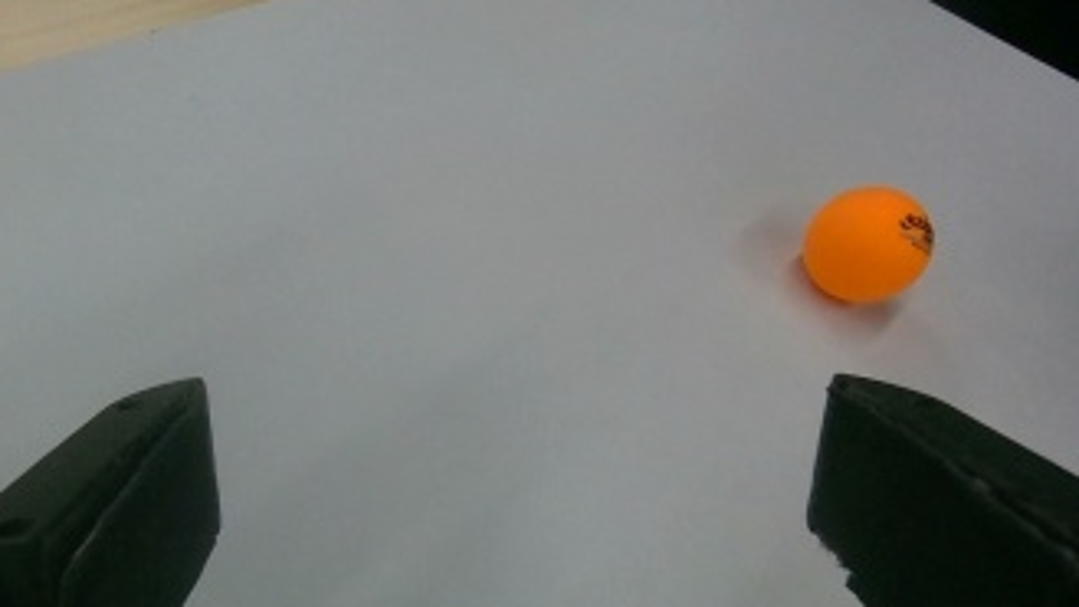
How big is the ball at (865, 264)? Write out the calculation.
Real size ≈ 4.0 cm
Opposite edges: (865, 188), (865, 306)
Apparent size = 306 - 188 = 118 px
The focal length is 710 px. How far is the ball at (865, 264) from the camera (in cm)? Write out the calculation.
Depth = focal length * real size / apparent size = 710 * 4.0 / 118 = 24.1 cm
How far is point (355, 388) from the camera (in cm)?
21.0
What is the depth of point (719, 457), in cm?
21.5
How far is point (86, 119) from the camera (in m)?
0.256
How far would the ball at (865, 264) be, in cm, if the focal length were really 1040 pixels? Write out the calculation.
Depth = focal length * real size / apparent size = 1040 * 4.0 / 118 = 35.3 cm
